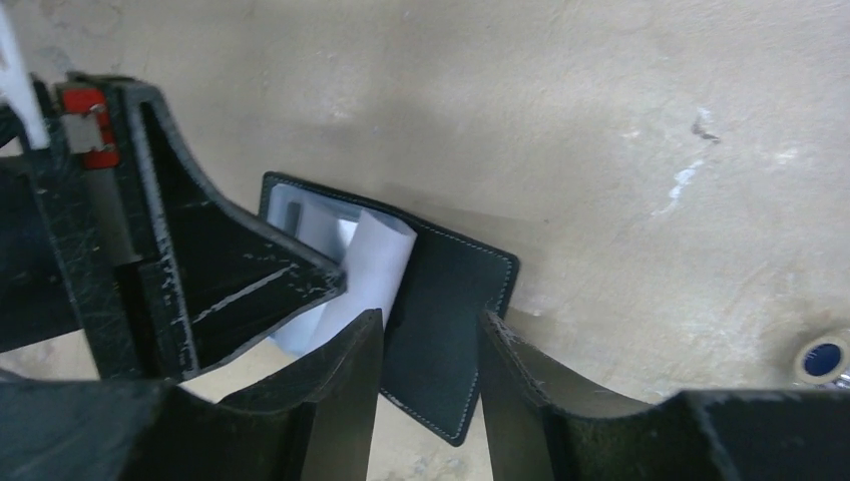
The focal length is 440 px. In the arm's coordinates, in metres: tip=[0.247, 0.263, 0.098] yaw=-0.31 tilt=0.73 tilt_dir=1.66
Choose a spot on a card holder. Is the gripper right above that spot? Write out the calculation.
Card holder: at (458, 280)
Where the gripper would land: (476, 278)
Gap right in the image: about -0.009 m
Gap up in the image: about -0.002 m
Image right, in the arm's axes = (cos(yaw), sin(yaw)) = (cos(-0.31), sin(-0.31)) = (0.952, -0.305)
Image up, in the arm's axes = (-sin(yaw), cos(yaw)) = (0.305, 0.952)
Move = gap right * image right + gap up * image up = -0.009 * (0.952, -0.305) + (-0.002) * (0.305, 0.952) = (-0.009, 0.001) m
New position = tip + move = (0.247, 0.263) + (-0.009, 0.001) = (0.238, 0.264) m
Length of the move = sqrt((-0.009)^2 + 0.001^2) = 0.009 m
Lined up (within 0.02 m)? 0.009 < 0.02, so yes
